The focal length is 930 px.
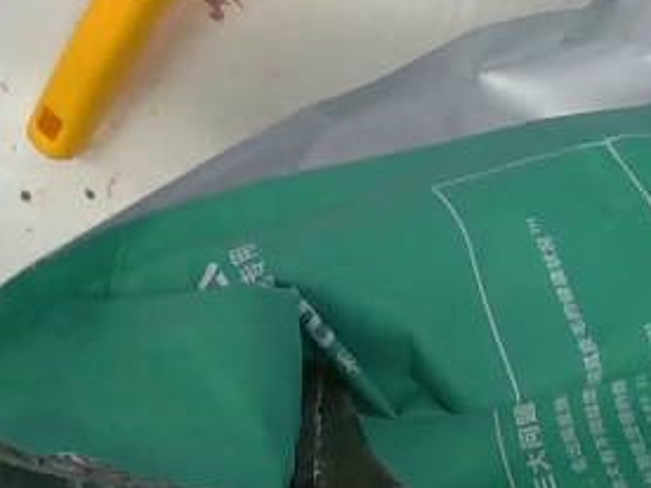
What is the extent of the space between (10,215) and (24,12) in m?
0.088

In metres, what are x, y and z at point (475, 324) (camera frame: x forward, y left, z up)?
(0.146, -0.024, -0.013)

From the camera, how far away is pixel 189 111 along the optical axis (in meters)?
0.387

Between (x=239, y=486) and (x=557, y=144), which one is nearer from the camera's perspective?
(x=239, y=486)

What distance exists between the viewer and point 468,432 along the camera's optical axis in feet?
0.481

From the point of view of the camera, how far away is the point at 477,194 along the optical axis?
15.6 centimetres

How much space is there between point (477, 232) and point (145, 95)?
0.263m

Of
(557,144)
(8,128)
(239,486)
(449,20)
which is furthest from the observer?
(8,128)

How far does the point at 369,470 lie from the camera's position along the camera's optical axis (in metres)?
0.103

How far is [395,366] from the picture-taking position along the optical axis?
0.472 ft

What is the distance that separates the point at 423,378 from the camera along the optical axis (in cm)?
14.4

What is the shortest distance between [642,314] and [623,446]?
23mm

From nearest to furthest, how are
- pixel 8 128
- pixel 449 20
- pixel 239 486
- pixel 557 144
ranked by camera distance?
pixel 239 486, pixel 557 144, pixel 449 20, pixel 8 128

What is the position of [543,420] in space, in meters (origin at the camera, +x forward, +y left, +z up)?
(0.150, -0.036, -0.029)

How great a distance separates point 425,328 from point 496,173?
0.034m

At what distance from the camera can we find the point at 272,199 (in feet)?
0.519

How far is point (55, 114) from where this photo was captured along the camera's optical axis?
37.9 centimetres

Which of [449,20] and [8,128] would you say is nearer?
[449,20]

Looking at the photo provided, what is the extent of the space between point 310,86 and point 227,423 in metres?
0.277

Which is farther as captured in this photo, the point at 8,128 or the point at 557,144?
the point at 8,128

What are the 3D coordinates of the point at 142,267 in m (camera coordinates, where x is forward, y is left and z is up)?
(0.151, 0.029, -0.004)

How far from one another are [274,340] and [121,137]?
0.287 m

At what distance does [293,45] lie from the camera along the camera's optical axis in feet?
1.221
